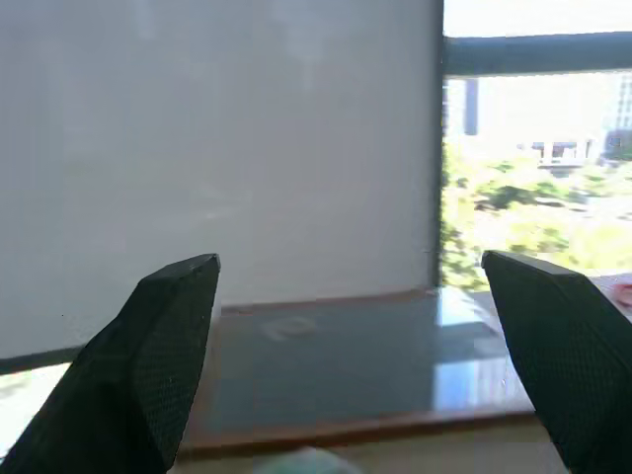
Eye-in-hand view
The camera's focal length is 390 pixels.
depth of the spot at 153,322
Answer:
6.6 cm
How much distance separates the camera from the spot at 535,392?
Answer:
8.0 cm
What's the depth of the spot at 586,355 in this frame?
Answer:
6.6 cm
